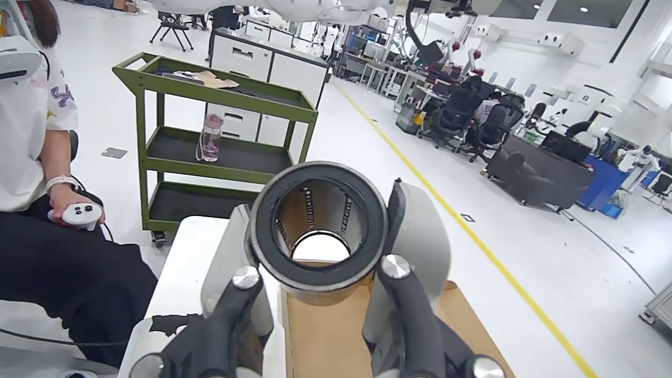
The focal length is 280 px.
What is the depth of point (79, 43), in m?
3.205
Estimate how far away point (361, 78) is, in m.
5.673
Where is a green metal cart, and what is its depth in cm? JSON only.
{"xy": [171, 149], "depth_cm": 123.0}
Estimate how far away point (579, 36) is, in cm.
442.1
